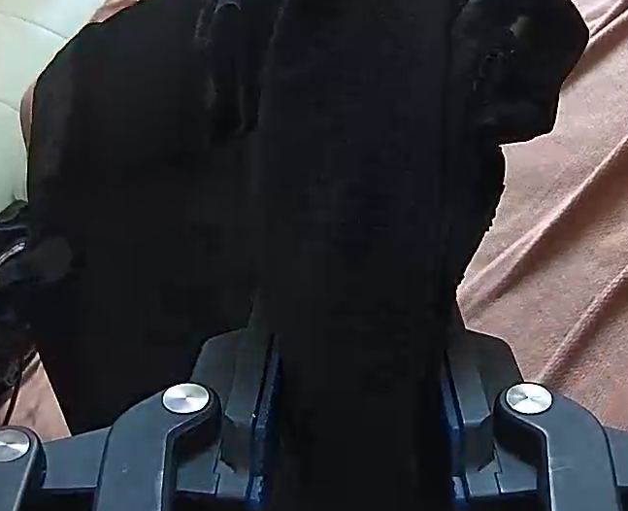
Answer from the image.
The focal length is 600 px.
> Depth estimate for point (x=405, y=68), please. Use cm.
approx. 8.9 cm
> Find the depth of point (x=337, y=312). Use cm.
approx. 9.4 cm
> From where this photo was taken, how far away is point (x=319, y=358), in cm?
approx. 9.4 cm
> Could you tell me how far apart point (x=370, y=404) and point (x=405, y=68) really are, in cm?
approx. 5.1 cm
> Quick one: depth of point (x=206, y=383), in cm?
approx. 9.2 cm
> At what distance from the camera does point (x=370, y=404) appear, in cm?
approx. 9.2 cm
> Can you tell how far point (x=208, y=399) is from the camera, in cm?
approx. 8.5 cm
